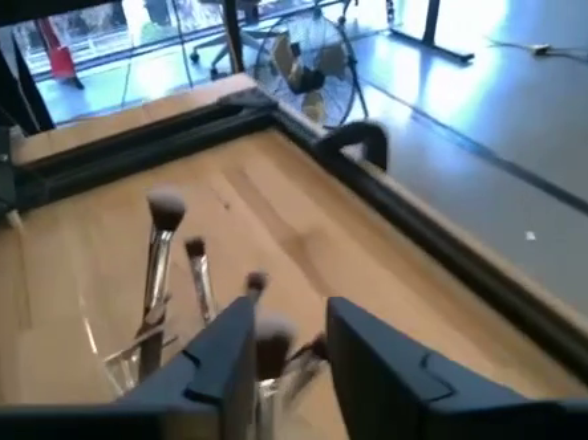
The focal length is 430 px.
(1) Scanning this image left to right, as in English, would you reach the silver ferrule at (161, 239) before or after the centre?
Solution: before
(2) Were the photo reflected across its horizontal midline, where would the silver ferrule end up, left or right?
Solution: left
